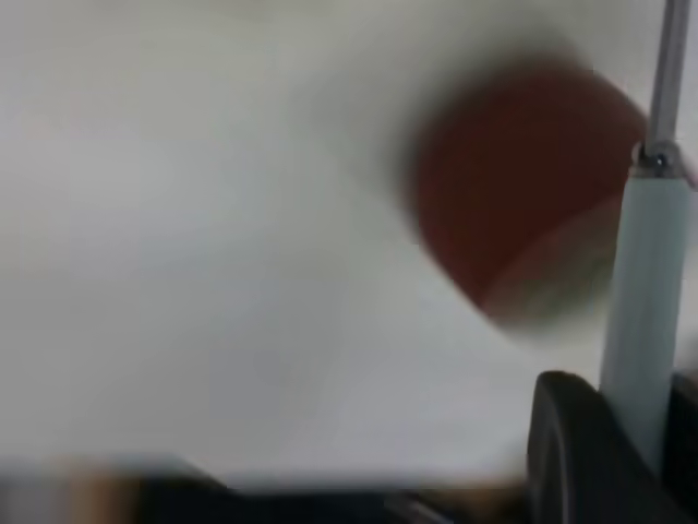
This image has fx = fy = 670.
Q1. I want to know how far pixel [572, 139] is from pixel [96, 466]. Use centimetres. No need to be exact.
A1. approx. 29 cm

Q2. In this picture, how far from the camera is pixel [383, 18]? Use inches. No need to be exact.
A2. approx. 9 in

